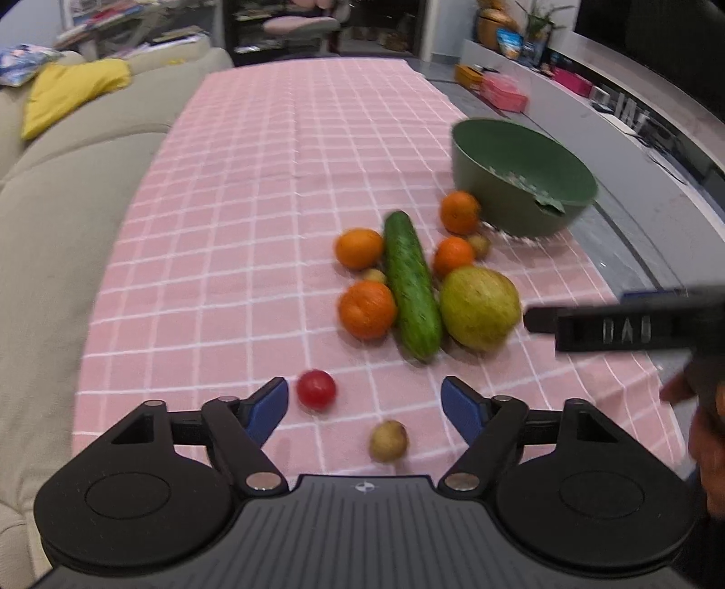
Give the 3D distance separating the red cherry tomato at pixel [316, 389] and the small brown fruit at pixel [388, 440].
60mm
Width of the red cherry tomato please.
29mm
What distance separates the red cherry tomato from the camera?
223mm
